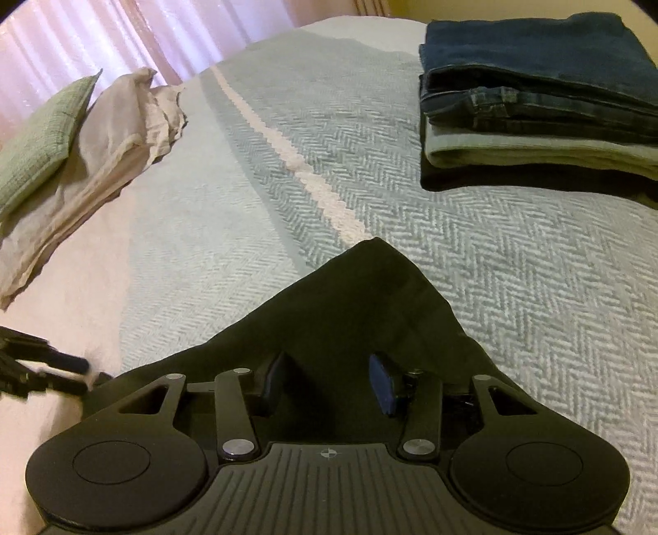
The camera sees pixel (177, 180) at a depth of 43.1 centimeters.
The camera is separated from pixel (415, 143) by 29.1 centimeters.
The depth at pixel (142, 294) is 32.3 centimeters.
